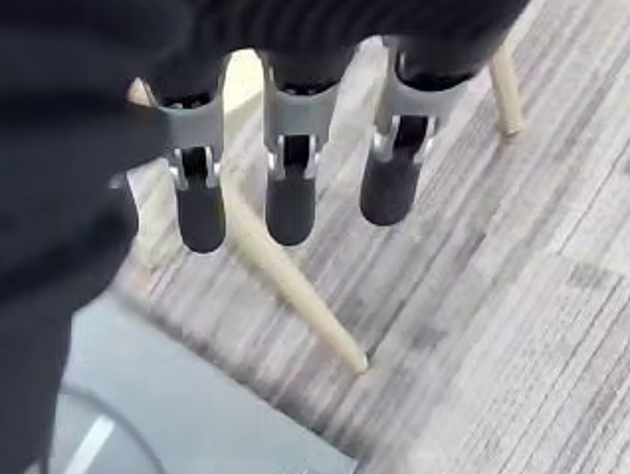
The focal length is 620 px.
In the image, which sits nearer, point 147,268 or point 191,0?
point 191,0

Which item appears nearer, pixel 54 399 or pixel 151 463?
pixel 54 399

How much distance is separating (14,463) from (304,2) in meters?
0.066

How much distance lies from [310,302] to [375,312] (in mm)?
175

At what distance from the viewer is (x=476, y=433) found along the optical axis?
2.294 feet

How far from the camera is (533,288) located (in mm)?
774

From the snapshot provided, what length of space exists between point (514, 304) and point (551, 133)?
0.235m

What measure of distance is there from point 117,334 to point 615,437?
1.725 feet

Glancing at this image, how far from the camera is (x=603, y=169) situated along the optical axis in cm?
83.1

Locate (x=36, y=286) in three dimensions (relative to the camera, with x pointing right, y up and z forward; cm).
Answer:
(-2.8, -0.5, 5.9)

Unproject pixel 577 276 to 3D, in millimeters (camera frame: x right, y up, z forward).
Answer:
(283, -49, 770)

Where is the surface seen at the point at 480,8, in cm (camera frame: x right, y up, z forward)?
(2.0, 2.9, 9.4)

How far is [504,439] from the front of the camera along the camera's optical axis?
2.267 ft

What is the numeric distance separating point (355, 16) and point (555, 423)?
26.99 inches

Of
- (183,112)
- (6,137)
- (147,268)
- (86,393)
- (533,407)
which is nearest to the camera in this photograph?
(6,137)

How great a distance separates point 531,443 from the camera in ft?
2.245

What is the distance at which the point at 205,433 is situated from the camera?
0.448 m

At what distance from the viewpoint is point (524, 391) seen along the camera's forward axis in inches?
28.11

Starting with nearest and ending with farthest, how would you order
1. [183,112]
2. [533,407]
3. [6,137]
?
[6,137] < [183,112] < [533,407]

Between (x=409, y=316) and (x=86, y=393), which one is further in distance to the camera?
(x=409, y=316)

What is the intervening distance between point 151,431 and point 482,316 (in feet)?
1.551

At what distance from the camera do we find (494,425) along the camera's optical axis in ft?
2.298

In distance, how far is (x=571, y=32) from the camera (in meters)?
0.947
